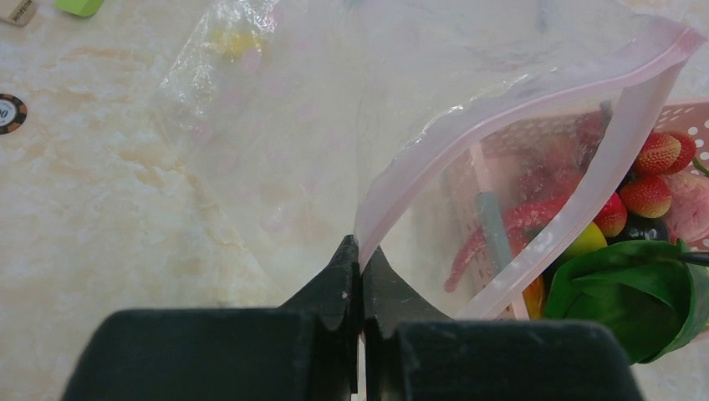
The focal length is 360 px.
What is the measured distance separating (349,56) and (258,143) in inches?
5.70

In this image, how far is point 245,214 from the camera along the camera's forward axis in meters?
0.333

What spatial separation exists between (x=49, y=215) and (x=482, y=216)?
363mm

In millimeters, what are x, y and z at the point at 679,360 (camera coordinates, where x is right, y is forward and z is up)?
(326, 365, -163)

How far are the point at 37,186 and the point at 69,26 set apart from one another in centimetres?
16.8

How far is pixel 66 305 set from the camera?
0.942 ft

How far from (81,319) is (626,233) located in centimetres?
47.2

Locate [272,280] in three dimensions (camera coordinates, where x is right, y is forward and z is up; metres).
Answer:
(-0.077, 0.320, -0.071)

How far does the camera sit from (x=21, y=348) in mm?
274

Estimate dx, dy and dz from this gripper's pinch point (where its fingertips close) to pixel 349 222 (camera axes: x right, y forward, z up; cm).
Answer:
(-1.1, 19.8, -0.2)

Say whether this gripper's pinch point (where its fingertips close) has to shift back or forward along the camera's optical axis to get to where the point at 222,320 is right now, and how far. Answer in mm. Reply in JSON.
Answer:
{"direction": "back", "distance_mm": 115}

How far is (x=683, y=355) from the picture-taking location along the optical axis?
36.8cm

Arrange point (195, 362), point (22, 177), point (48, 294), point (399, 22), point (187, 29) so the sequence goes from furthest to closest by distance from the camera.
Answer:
point (399, 22), point (187, 29), point (22, 177), point (48, 294), point (195, 362)

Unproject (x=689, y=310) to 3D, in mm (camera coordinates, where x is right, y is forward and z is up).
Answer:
(193, 210, -64)

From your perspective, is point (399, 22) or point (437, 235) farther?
point (399, 22)

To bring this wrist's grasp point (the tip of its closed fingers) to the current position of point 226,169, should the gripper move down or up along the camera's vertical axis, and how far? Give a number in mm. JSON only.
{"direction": "up", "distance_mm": 49}

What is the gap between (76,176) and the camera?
1.037 ft

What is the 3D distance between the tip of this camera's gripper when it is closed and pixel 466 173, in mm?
203

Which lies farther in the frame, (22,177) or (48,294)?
(22,177)

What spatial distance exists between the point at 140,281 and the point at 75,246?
6.3 centimetres

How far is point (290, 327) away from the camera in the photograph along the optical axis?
33mm

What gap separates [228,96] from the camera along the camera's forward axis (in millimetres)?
363

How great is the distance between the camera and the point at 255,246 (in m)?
0.326

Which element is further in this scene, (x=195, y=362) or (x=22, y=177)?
(x=22, y=177)

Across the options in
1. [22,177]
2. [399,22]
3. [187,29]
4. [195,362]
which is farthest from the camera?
[399,22]

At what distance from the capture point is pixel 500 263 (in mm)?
274

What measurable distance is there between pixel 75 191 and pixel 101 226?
0.132ft
